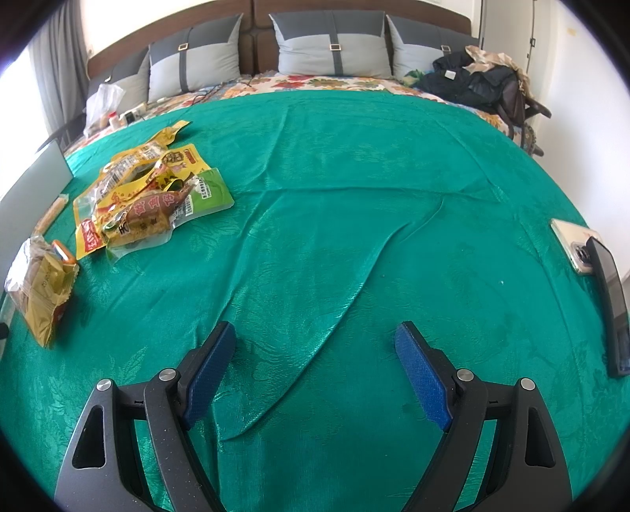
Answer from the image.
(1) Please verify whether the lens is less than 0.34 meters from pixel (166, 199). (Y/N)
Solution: Y
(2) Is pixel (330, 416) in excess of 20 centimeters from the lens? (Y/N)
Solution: N
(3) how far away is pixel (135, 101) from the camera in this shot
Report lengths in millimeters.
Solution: 867
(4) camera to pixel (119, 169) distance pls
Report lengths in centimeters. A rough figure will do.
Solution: 20
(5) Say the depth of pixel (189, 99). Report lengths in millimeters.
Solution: 773
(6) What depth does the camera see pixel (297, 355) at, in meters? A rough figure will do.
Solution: 0.11
